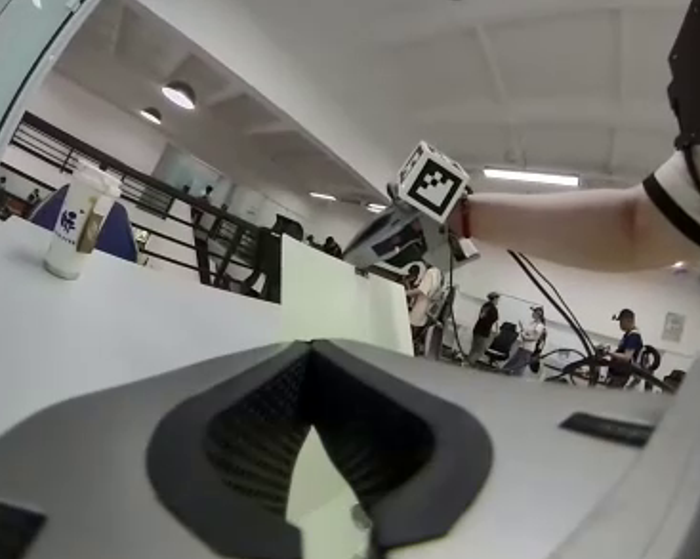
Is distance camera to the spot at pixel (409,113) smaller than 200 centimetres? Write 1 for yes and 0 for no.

0

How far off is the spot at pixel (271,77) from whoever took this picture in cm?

approximately 220 centimetres

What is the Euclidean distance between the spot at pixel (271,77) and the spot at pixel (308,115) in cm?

approximately 58 centimetres

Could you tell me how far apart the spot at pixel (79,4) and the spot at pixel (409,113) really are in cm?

approximately 439 centimetres

